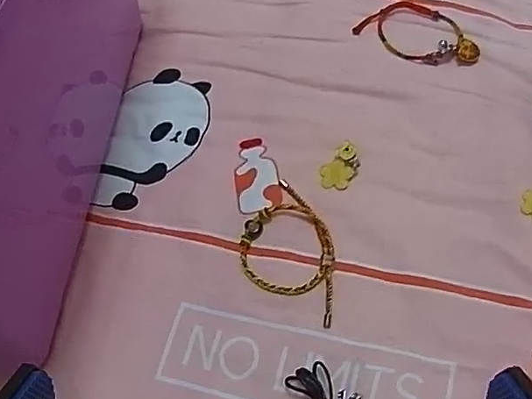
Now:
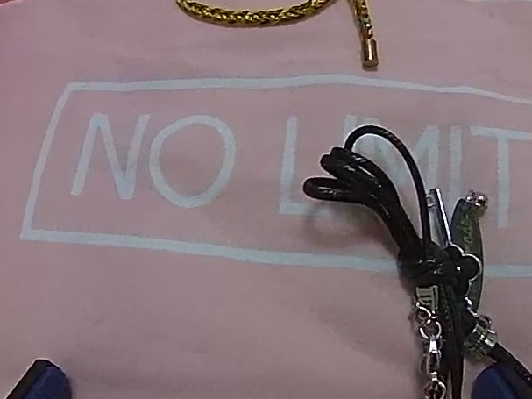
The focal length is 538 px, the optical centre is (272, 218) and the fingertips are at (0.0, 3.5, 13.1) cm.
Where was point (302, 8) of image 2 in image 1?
[301, 288]
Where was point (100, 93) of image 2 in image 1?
[198, 312]
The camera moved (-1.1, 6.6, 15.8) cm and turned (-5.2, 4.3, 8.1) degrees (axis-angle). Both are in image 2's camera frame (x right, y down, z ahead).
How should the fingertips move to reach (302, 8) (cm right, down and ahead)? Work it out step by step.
Same point in image 1: (301, 288)
Lens distortion: noticeable, but triangulation still works here
With the camera's turn undone = (301, 288) rotated by (5.2, -4.3, -8.1) degrees = (267, 237)
Disparity in y = 237 - 8 = 229 px
Pixels from centre = 237 - 218 = 19 px
Depth = (focal length * move down - pixels from centre * move ahead) / disparity = (538 * 6.6 - 19 * 15.8) / 229 = (3550.8 - 300.2) / 229 = 3250.6 / 229 = 14.2 cm
Right of the camera ~ 0.9 cm
Down from the camera ~ -5.9 cm
Offset = (right, down, depth) - fingertips = (0.9, -5.9, 14.2) - (0.0, 3.5, 13.1) = (0.9, -9.4, 1.1) cm
Between the fingers? no
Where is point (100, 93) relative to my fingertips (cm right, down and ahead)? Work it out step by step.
Same point in image 1: (198, 312)
Lens distortion: noticeable, but triangulation still works here
With the camera's turn undone = (198, 312) rotated by (5.2, -4.3, -8.1) degrees = (168, 276)
Disparity in y = 276 - 93 = 183 px
Pixels from centre = 276 - 218 = 58 px
Depth = (focal length * move down - pixels from centre * move ahead) / disparity = (538 * 6.6 - 58 * 15.8) / 183 = (3550.8 - 916.4) / 183 = 2634.4 / 183 = 14.4 cm
Right of the camera ~ -4.9 cm
Down from the camera ~ -3.5 cm
Offset = (right, down, depth) - fingertips = (-4.9, -3.5, 14.4) - (0.0, 3.5, 13.1) = (-4.9, -7.0, 1.3) cm
Between the fingers? no
